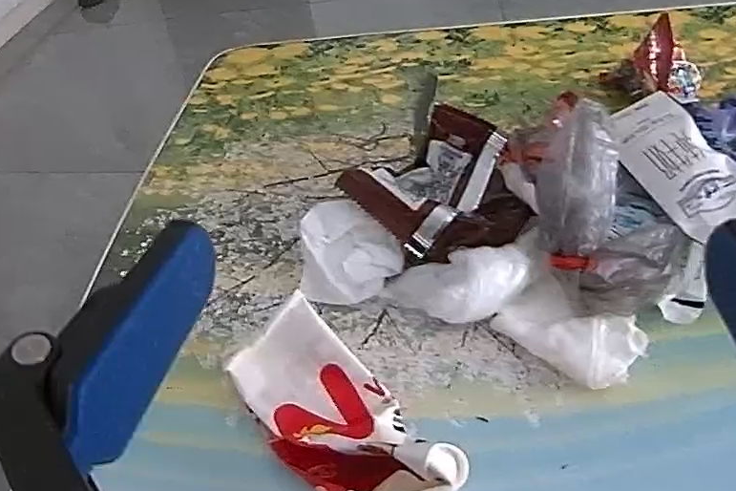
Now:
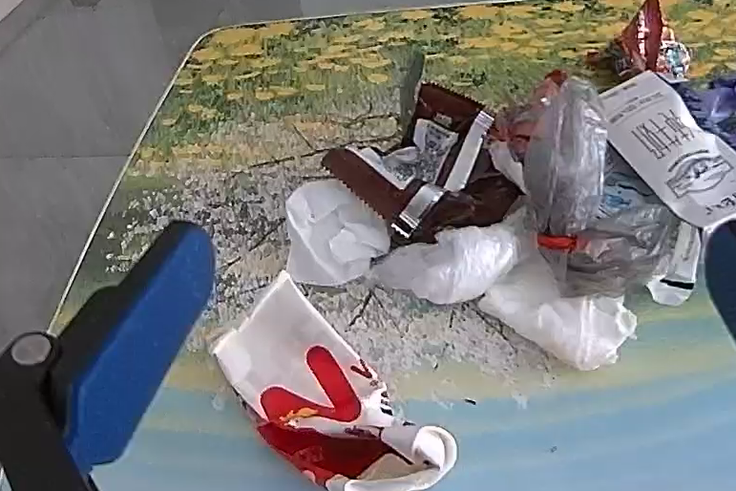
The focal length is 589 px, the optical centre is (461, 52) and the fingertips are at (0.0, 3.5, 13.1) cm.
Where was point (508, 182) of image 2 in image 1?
[520, 203]
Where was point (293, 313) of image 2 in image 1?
[307, 332]
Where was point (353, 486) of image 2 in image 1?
out of view
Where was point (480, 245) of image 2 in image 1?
[493, 265]
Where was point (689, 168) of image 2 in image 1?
[700, 188]
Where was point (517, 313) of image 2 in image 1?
[530, 332]
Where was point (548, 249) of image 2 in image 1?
[560, 270]
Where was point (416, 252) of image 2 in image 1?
[430, 272]
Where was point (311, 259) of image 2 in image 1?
[325, 278]
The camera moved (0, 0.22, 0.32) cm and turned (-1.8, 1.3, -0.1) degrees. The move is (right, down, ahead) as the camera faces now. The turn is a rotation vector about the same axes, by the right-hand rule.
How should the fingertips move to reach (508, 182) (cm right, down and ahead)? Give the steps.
Same point in image 1: (520, 203)
Lens distortion: small
With the camera's turn undone = (520, 203) rotated by (1.8, -1.3, 0.1) degrees = (506, 183)
Shift in x = 506 − 508 = -2 px, too small to triangulate
Depth by eye ≈ 31.7 cm
Right of the camera ≈ 2.6 cm
Down from the camera ≈ 7.2 cm
From the fingertips = (right, down, depth) − fingertips = (2.6, 7.2, 31.7) − (0.0, 3.5, 13.1) = (2.6, 3.7, 18.6) cm
Would closing now pinch that exact spot? no
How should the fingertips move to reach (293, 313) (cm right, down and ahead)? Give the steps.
Same point in image 1: (307, 332)
Lens distortion: too large to triangulate
Depth by eye ≈ 23.4 cm
Right of the camera ≈ -7.4 cm
Down from the camera ≈ 11.5 cm
From the fingertips = (right, down, depth) − fingertips = (-7.4, 11.5, 23.4) − (0.0, 3.5, 13.1) = (-7.4, 8.0, 10.3) cm
Would closing now pinch that exact spot? no
